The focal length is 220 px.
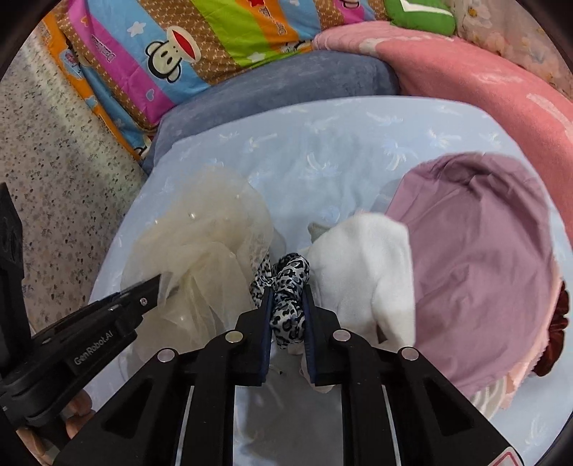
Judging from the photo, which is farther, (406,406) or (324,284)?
(324,284)

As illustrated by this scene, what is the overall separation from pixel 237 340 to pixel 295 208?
0.495ft

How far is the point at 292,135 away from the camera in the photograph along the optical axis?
10.98 inches

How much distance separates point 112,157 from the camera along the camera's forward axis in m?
0.544

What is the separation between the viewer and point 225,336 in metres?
0.077

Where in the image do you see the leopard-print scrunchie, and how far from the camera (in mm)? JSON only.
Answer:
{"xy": [287, 287], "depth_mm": 107}

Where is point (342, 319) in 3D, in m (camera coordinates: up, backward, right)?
(-0.040, -0.107, 0.028)

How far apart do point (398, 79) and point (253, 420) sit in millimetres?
766

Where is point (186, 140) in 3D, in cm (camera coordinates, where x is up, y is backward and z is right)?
(22.2, -41.7, -22.4)

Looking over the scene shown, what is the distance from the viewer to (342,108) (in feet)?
0.945

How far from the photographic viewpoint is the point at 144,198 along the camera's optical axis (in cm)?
33.9

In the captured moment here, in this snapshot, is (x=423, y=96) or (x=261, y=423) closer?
(x=261, y=423)

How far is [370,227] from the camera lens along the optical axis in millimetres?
118

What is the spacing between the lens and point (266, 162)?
10.33 inches

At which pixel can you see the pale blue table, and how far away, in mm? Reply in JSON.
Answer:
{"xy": [340, 154], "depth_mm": 230}

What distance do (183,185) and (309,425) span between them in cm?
33.4

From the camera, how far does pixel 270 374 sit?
0.444 ft

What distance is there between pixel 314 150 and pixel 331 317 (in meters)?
0.209

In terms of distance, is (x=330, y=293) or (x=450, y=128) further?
(x=450, y=128)
